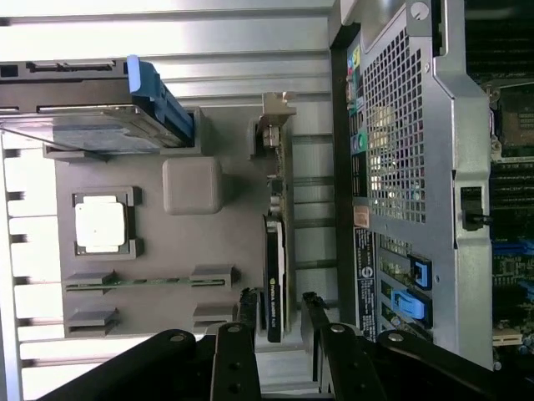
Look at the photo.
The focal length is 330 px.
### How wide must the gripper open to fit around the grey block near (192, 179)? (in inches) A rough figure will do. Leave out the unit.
1

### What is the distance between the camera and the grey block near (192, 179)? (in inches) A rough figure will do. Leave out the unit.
6

